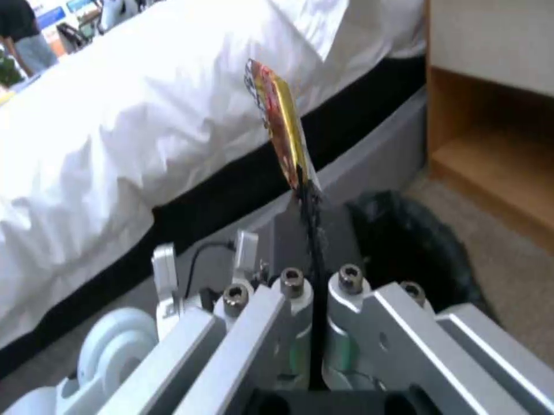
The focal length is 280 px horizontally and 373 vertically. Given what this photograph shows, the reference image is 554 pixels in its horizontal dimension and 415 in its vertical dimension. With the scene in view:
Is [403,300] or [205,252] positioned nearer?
[403,300]

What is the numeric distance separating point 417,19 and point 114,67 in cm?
68.6

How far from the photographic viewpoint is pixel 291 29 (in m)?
0.583

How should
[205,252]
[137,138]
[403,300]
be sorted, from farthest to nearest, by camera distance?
[205,252] → [137,138] → [403,300]

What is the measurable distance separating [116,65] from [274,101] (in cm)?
53.7

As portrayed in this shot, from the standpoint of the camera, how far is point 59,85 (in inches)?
22.68

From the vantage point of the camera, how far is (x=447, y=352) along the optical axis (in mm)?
64

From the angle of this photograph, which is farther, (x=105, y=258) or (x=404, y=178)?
(x=404, y=178)

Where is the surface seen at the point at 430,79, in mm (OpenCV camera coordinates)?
(392, -248, 731)

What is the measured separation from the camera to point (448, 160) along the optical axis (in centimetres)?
79.2

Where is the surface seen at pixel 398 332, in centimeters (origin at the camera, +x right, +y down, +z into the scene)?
(3.1, 2.4, 7.2)

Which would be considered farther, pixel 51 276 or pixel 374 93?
pixel 374 93

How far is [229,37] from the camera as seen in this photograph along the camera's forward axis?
1.884 feet

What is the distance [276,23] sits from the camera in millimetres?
578

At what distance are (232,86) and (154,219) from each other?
28.9cm

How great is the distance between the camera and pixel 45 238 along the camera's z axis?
54.7 cm

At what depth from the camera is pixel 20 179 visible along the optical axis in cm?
52.1

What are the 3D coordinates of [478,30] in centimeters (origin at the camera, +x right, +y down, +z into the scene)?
(40.2, -26.8, 57.0)

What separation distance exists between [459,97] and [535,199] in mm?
276

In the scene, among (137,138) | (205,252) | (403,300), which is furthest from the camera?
(205,252)

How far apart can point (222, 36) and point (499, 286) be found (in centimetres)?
70.5

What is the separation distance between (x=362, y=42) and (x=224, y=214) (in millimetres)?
435

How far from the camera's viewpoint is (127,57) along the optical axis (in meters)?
0.564
